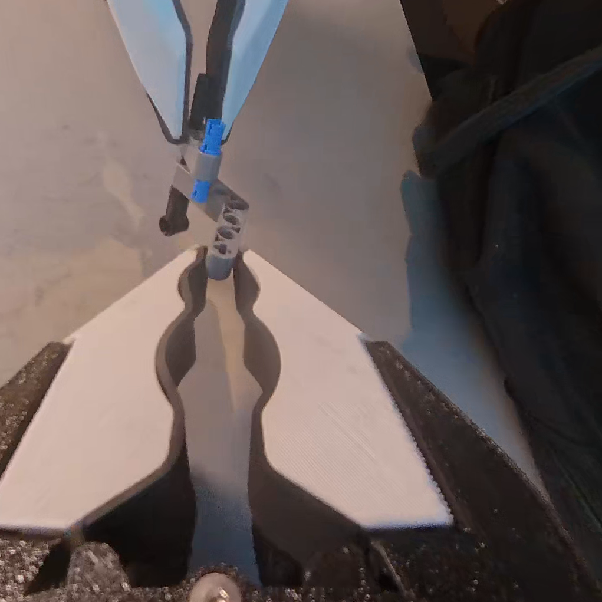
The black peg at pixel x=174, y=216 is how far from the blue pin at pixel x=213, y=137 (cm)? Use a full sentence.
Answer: The actual distance between the blue pin at pixel x=213, y=137 and the black peg at pixel x=174, y=216 is close to 3.6 centimetres.
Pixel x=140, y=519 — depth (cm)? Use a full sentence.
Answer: The distance between the camera and pixel x=140, y=519 comes out to 6.5 centimetres.
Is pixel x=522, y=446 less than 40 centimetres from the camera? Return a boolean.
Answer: True
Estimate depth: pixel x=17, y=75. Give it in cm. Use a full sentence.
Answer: From where the picture was taken, pixel x=17, y=75 is about 17.0 centimetres away.
